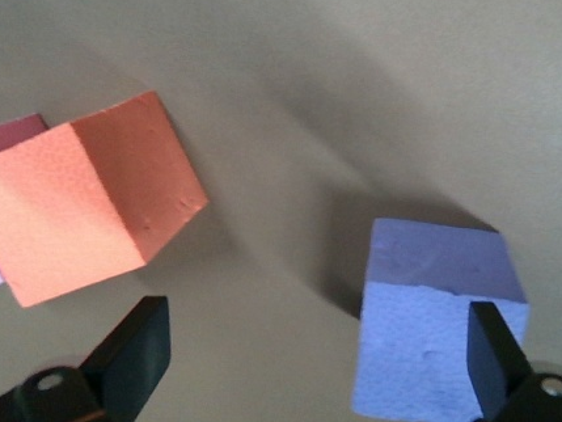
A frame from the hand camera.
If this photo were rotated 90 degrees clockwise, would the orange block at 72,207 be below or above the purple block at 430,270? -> above
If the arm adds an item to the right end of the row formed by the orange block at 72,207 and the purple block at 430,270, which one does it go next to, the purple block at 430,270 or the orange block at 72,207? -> the purple block
